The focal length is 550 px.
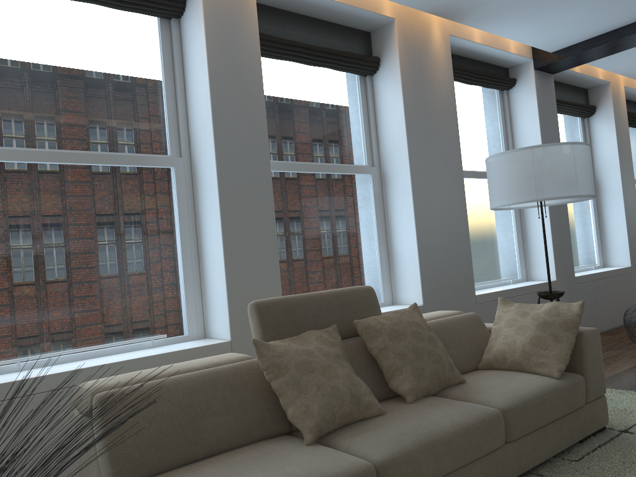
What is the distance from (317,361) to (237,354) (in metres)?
0.42

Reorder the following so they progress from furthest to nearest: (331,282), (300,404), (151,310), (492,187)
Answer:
1. (331,282)
2. (492,187)
3. (151,310)
4. (300,404)

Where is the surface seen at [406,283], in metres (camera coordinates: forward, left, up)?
(4.51, -0.72, -0.37)

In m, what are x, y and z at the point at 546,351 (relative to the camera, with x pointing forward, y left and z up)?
(2.95, -1.23, -0.60)

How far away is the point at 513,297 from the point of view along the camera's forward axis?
17.0 feet

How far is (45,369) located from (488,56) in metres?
4.86

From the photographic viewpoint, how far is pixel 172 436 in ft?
6.77

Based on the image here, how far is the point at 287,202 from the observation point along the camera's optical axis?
13.3 feet

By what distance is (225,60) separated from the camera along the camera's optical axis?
3.43 m

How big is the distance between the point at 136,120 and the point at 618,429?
3.35 meters

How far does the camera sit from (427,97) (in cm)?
464

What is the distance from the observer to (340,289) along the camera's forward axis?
2.94m

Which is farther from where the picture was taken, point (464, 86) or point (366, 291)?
point (464, 86)

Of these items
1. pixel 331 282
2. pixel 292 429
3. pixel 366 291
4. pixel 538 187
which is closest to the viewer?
pixel 292 429

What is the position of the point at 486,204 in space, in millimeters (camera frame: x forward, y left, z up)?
(5612, -1718, 345)

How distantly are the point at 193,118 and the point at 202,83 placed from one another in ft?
0.78

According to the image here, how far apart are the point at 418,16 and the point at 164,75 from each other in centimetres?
230

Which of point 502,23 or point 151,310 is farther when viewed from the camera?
point 502,23

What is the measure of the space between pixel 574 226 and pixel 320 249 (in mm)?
4006

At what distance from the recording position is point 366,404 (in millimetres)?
2404

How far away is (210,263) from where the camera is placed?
135 inches

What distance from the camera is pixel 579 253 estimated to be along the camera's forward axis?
6725mm

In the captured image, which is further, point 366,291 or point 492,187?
point 492,187
